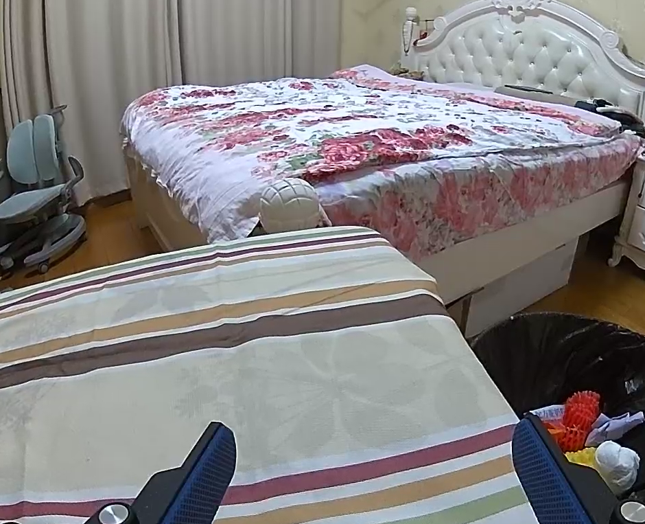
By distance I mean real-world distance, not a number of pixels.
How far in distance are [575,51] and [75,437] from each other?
247.5 cm

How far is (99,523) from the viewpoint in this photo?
0.064m

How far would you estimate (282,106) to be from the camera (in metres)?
1.455

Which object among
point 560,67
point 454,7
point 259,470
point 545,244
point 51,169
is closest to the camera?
point 259,470

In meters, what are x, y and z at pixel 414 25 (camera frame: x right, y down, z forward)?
(0.610, -1.756, 2.685)

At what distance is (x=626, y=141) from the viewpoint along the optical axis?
1.343 m

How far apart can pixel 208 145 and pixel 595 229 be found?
1.787 m

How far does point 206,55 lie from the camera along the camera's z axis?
260.2 cm

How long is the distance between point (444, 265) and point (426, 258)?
0.072m

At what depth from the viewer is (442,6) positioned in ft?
8.128

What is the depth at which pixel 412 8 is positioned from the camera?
2652 millimetres

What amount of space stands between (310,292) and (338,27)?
10.806 ft

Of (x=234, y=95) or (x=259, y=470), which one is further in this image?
(x=234, y=95)

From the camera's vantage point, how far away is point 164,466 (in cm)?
21.4

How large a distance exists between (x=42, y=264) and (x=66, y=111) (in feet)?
3.374

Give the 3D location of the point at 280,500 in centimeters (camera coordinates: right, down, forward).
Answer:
(-2.5, 12.2, 19.3)

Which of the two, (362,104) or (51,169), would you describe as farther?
(51,169)

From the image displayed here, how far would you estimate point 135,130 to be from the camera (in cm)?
155.4

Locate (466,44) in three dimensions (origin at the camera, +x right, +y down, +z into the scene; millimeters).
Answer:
(867, -1423, 2336)

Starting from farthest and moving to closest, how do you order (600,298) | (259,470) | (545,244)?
(600,298), (545,244), (259,470)

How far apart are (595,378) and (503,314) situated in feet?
3.078

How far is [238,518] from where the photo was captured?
0.183m

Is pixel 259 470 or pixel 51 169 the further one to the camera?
pixel 51 169
